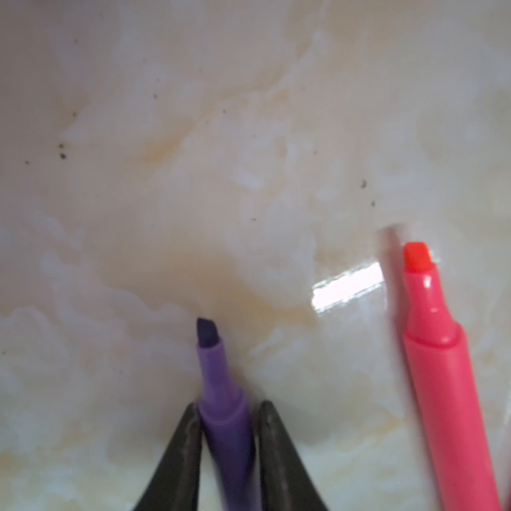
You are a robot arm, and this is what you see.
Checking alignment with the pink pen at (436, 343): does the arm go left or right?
Right for the pink pen at (436, 343).
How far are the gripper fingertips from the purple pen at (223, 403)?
The gap is 18mm.
